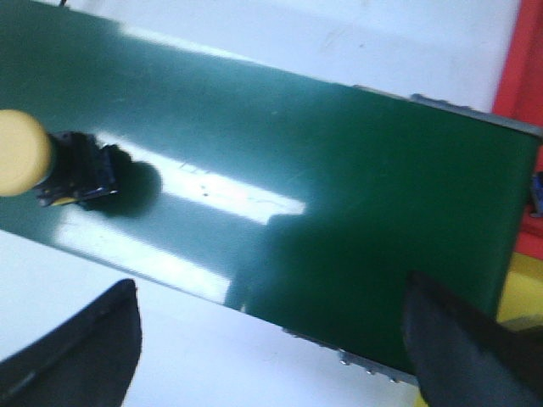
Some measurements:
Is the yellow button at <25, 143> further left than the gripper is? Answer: yes
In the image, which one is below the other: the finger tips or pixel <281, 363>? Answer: pixel <281, 363>
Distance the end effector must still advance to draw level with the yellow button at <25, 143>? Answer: 5.9cm
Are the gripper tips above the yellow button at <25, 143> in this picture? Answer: no
